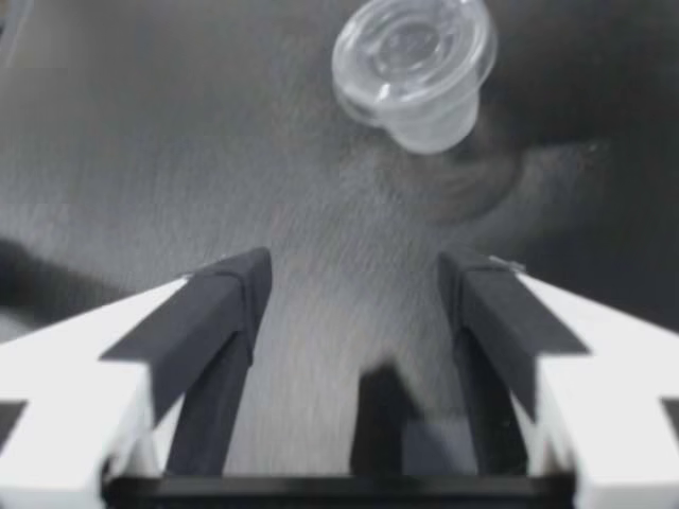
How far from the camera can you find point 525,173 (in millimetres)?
177

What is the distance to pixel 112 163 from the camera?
0.235m

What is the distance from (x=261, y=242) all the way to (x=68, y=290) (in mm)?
70

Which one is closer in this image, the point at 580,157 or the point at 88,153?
the point at 580,157

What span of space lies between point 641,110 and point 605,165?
0.060 ft

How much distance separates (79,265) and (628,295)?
165 millimetres

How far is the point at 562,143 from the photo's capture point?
0.579 ft

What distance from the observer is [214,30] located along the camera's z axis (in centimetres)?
24.6

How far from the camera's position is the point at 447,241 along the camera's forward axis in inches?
6.96

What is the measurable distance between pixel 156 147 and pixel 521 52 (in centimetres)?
12.2

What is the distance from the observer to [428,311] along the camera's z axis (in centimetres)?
17.0

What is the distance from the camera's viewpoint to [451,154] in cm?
18.7

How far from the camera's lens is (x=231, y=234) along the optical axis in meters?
0.203

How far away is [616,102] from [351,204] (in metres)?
0.075

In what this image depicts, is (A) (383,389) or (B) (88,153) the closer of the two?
(A) (383,389)

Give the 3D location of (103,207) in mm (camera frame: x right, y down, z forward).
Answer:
(-78, -19, 228)

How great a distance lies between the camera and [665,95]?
17.2 cm

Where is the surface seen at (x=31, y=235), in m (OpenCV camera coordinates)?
(-0.107, -0.010, 0.236)

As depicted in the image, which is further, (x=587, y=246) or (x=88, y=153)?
(x=88, y=153)

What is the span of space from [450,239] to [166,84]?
0.127 meters

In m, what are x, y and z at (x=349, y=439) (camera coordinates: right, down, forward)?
(0.003, 0.043, 0.164)
